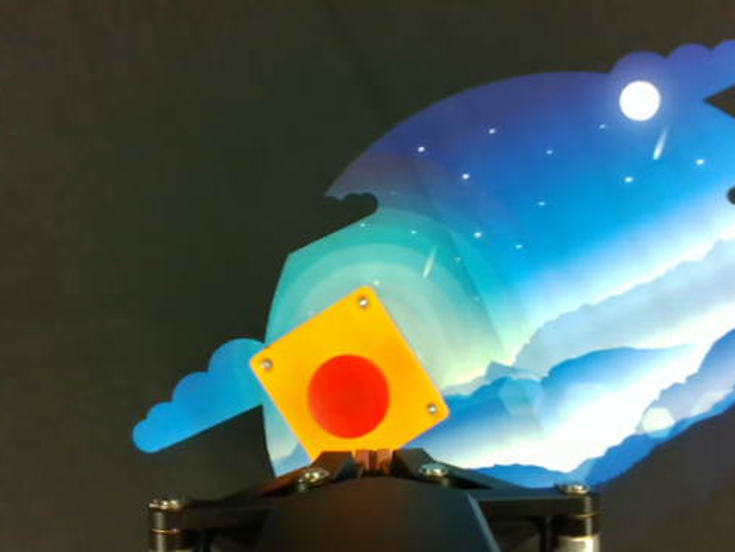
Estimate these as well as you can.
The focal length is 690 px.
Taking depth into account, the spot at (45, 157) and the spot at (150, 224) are 7.1 cm apart.
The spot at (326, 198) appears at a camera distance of 39.6 cm.
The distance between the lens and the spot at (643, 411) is 39.5 cm.
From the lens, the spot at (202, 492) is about 40.1 cm away.
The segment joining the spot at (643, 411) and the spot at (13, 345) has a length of 36.4 cm.
